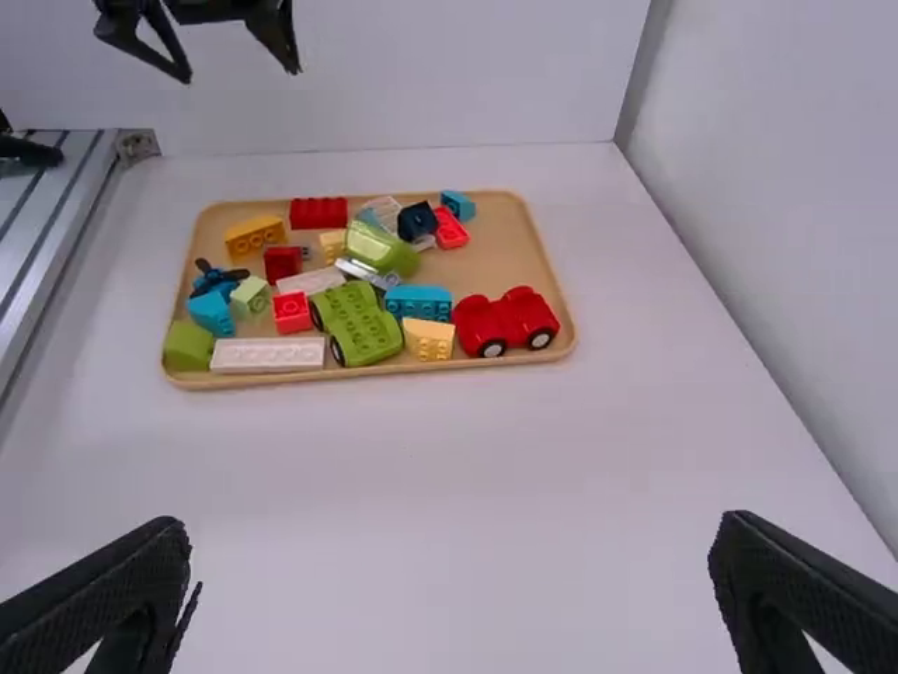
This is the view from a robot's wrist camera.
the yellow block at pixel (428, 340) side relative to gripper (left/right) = Left
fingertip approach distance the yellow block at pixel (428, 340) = 14in
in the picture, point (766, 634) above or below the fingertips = Below
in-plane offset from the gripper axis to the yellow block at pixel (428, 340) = 1in left; 5in down
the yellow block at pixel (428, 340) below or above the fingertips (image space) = Above
